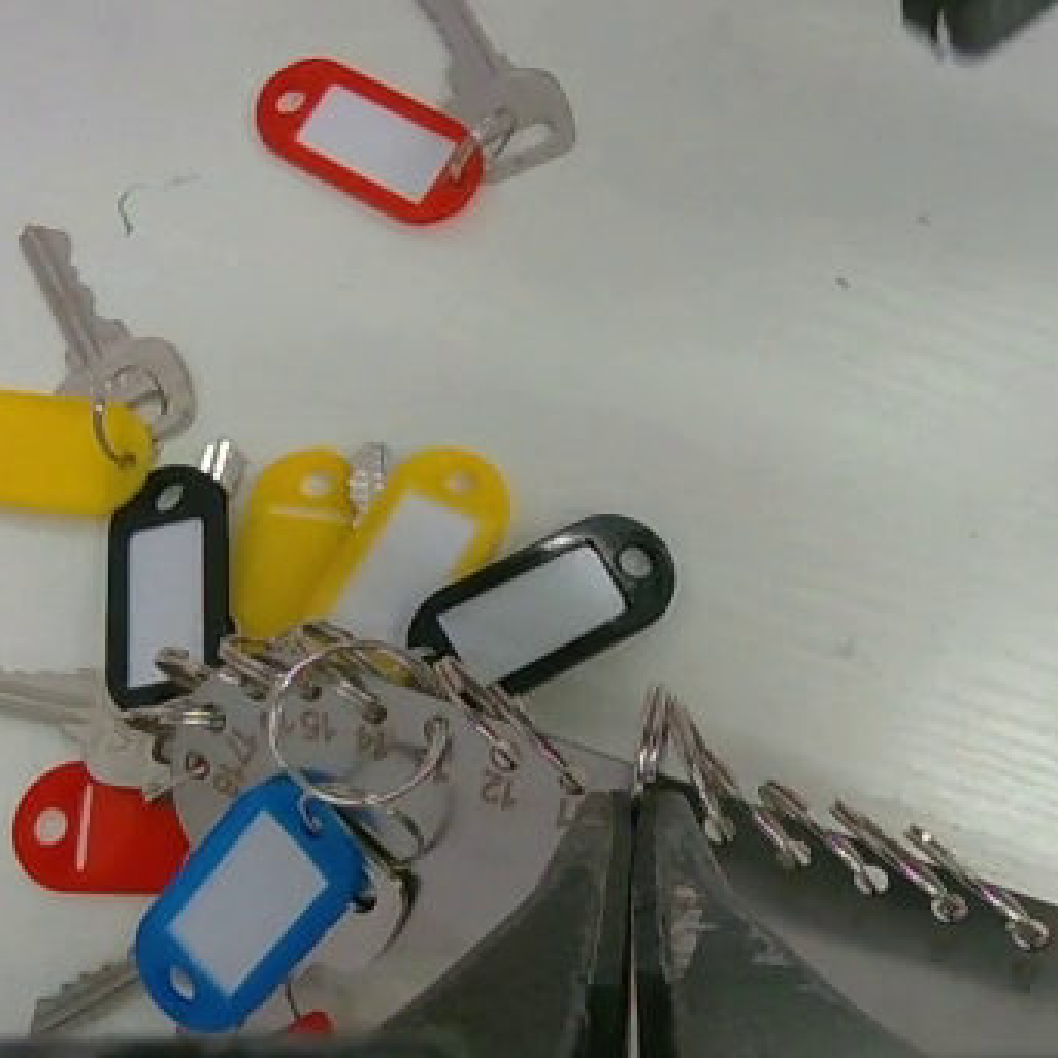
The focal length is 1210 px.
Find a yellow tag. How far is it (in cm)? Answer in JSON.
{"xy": [4, 447], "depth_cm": 21.3}
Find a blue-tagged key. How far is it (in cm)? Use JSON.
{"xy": [252, 901], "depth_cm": 17.2}
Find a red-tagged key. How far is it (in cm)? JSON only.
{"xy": [335, 122], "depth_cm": 23.0}
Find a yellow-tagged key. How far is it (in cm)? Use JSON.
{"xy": [431, 530], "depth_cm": 21.1}
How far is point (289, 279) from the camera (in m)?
0.224
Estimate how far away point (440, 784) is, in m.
0.167
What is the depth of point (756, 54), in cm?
23.5
